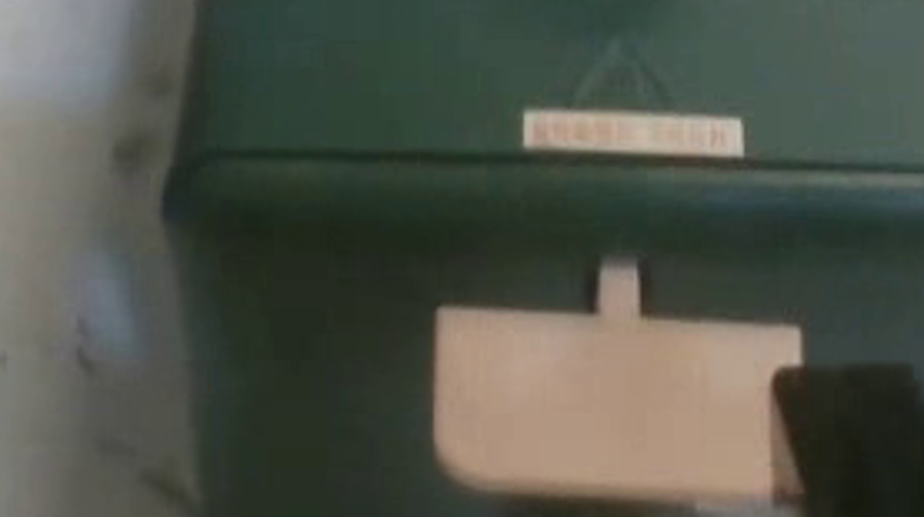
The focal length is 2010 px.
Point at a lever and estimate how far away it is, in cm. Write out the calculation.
Pixel: (618, 401)
Endpoints: (610, 502), (622, 265)
Span in pixels = sqrt((622 - 610)^2 + (502 - 265)^2) = 237 px
Physical span: about 3.4 cm
Distance from the camera = focal length * physical span / span in pixels = 2010 * 3.4 / 237 = 28.8 cm
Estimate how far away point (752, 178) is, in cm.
27.5
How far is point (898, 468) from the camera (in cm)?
15.6
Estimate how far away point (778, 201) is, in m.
0.275
